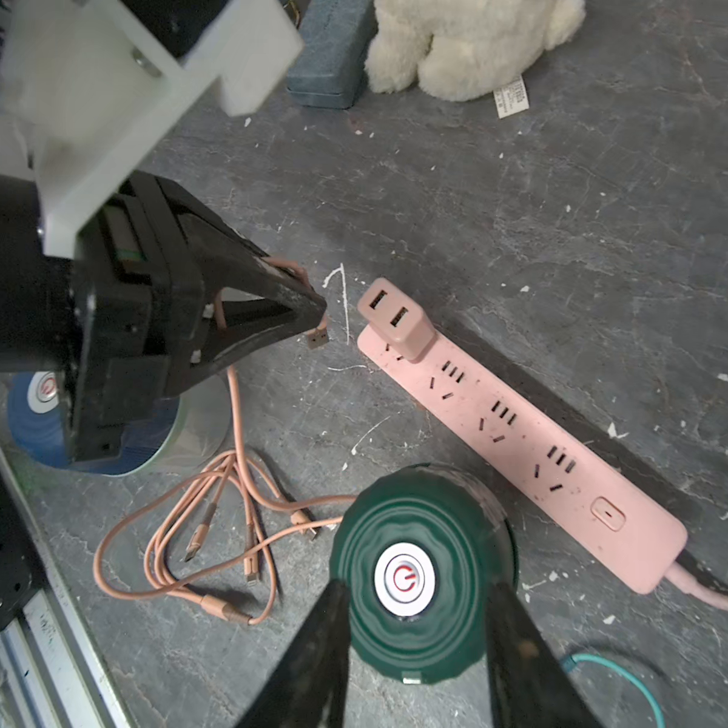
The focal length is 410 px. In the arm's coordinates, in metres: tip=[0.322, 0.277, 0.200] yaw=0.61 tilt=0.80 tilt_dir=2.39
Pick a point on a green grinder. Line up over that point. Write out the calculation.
Green grinder: pixel (425, 547)
Spot straight below the gripper: (462, 559)
Offset right in the picture ~ -0.014 m
Offset up in the picture ~ 0.004 m
Picture right, in the arm's axes = (cos(yaw), sin(yaw)) = (cos(0.61), sin(0.61)) = (0.820, 0.573)
Picture up, in the arm's axes = (-sin(yaw), cos(yaw)) = (-0.573, 0.820)
Move = offset right * picture right + offset up * picture up = -0.014 * (0.820, 0.573) + 0.004 * (-0.573, 0.820) = (-0.014, -0.005) m
Goal = tip + move = (0.322, 0.277) + (-0.014, -0.005) = (0.308, 0.272) m
Length of the move = sqrt((-0.014)**2 + (-0.005)**2) = 0.015 m
Lined up before the move (within 0.02 m)? 0.015 < 0.02, so yes
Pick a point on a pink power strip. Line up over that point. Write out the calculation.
Pink power strip: pixel (595, 504)
Spot straight below the gripper: (462, 559)
Offset right in the picture ~ 0.068 m
Offset up in the picture ~ 0.021 m
Picture right, in the arm's axes = (cos(yaw), sin(yaw)) = (cos(0.61), sin(0.61)) = (0.820, 0.573)
Picture up, in the arm's axes = (-sin(yaw), cos(yaw)) = (-0.573, 0.820)
Move = offset right * picture right + offset up * picture up = 0.068 * (0.820, 0.573) + 0.021 * (-0.573, 0.820) = (0.044, 0.056) m
Goal = tip + move = (0.322, 0.277) + (0.044, 0.056) = (0.366, 0.333) m
Length of the move = sqrt(0.044**2 + 0.056**2) = 0.071 m
Lined up before the move (within 0.02 m)? 0.071 >= 0.02, so no
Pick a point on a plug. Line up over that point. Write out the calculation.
Plug: pixel (397, 316)
Spot straight below the gripper: (462, 559)
Offset right in the picture ~ -0.040 m
Offset up in the picture ~ 0.119 m
Picture right, in the arm's axes = (cos(yaw), sin(yaw)) = (cos(0.61), sin(0.61)) = (0.820, 0.573)
Picture up, in the arm's axes = (-sin(yaw), cos(yaw)) = (-0.573, 0.820)
Move = offset right * picture right + offset up * picture up = -0.040 * (0.820, 0.573) + 0.119 * (-0.573, 0.820) = (-0.101, 0.075) m
Goal = tip + move = (0.322, 0.277) + (-0.101, 0.075) = (0.221, 0.352) m
Length of the move = sqrt((-0.101)**2 + 0.075**2) = 0.126 m
Lined up before the move (within 0.02 m)? 0.126 >= 0.02, so no
